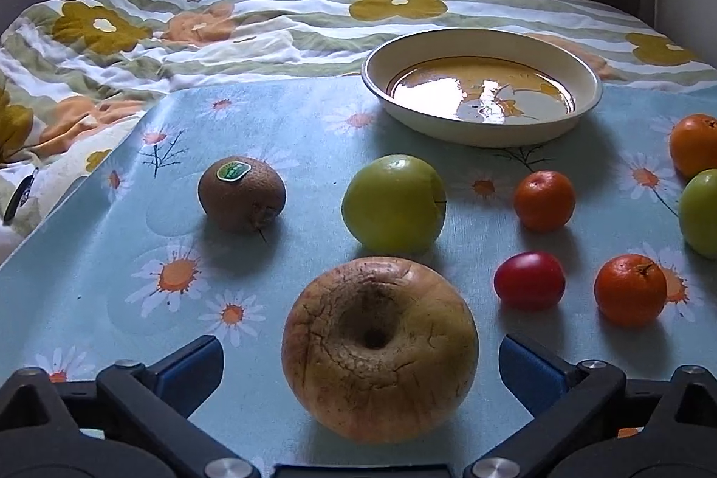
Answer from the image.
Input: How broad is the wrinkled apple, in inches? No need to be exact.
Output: 3 inches.
